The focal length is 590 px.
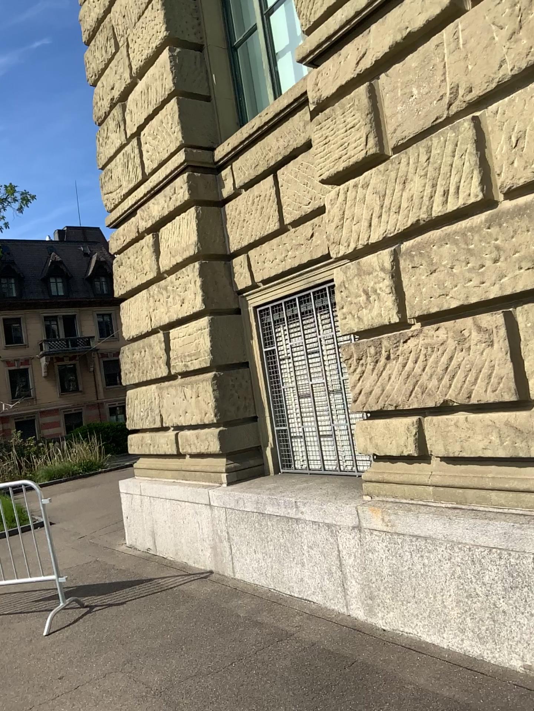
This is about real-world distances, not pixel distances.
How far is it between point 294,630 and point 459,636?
3.22 feet

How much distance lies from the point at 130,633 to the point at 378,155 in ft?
11.3

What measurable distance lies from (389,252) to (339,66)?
1.24m

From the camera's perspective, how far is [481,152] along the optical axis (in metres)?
2.96

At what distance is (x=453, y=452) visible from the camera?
320cm

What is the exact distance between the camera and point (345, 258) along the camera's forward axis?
375 cm

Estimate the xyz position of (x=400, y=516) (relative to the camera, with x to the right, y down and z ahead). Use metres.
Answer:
(0.77, 0.97, 3.41)

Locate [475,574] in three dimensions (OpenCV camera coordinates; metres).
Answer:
(1.05, 1.14, 2.98)

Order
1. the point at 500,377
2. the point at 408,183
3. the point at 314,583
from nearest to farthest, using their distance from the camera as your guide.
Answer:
the point at 500,377
the point at 408,183
the point at 314,583

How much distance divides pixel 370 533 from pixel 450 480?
638 mm

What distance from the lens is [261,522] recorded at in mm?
4445

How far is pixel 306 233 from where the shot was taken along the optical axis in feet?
15.2

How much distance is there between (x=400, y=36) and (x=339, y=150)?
715 mm

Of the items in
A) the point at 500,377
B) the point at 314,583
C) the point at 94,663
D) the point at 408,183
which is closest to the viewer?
the point at 500,377

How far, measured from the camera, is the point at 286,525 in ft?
13.8

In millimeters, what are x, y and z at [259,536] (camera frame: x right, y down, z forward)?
(-53, 1419, 4469)

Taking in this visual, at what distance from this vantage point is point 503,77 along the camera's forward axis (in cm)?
286

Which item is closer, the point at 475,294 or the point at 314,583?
the point at 475,294

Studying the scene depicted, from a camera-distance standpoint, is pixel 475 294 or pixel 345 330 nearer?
pixel 475 294

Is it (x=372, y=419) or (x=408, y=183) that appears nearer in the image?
(x=408, y=183)

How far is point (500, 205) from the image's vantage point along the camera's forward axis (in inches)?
114

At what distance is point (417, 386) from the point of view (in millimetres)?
3354

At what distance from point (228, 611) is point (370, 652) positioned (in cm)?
117
